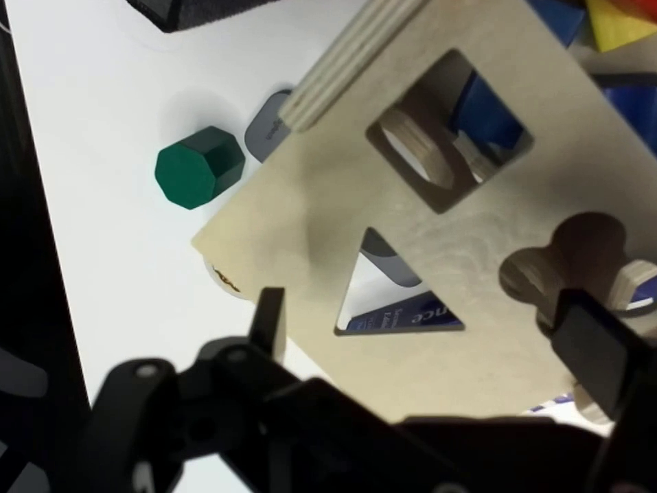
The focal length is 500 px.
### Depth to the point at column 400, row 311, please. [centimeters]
~32.0 centimeters.

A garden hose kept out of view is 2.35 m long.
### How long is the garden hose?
2.35 m

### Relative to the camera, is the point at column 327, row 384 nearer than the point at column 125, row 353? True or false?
True.

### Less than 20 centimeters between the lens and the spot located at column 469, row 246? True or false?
True.

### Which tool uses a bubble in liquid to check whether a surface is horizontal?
A spirit level

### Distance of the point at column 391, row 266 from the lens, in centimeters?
~31.6 centimeters.

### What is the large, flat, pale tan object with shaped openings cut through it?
It looks like a wooden shape-sorter panel.

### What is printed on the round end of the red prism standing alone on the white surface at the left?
That prism is green, and its visible end is plain.

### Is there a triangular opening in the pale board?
Yes, the board has a triangular hole cut through it.

